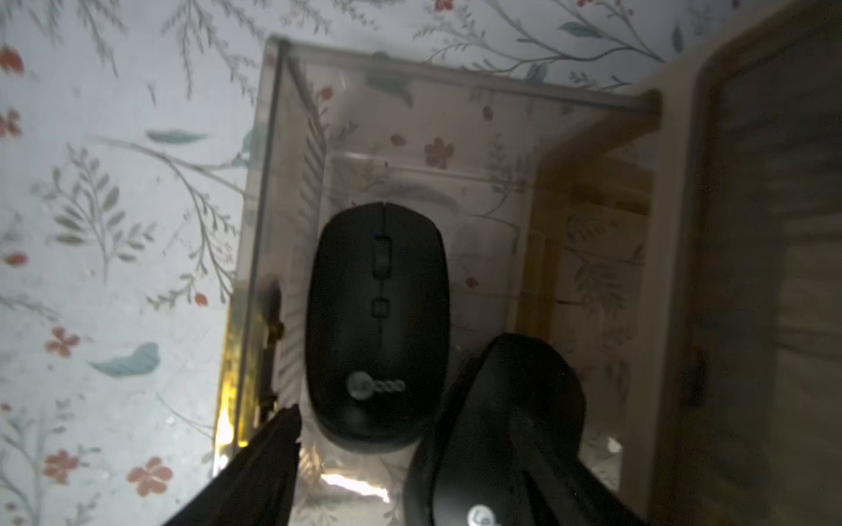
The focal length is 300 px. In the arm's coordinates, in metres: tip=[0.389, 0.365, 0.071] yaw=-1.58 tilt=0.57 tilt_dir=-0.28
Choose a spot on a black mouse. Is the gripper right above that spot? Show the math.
Black mouse: at (378, 302)
Going straight down, the gripper lands at: (402, 403)
Gap right in the picture ≈ -0.010 m
Gap up in the picture ≈ 0.036 m
Picture right, in the arm's axes = (cos(yaw), sin(yaw)) = (cos(-1.58), sin(-1.58)) = (-0.009, -1.000)
Picture up, in the arm's axes = (-sin(yaw), cos(yaw)) = (1.000, -0.009)
Move = gap right × picture right + gap up × picture up = -0.010 × (-0.009, -1.000) + 0.036 × (1.000, -0.009) = (0.036, 0.010) m
New position = tip + move = (0.389, 0.365) + (0.036, 0.010) = (0.425, 0.375) m
Distance to move = √(0.036² + 0.010²) = 0.037 m
Lined up (within 0.02 m)? 0.037 ≥ 0.02, so no
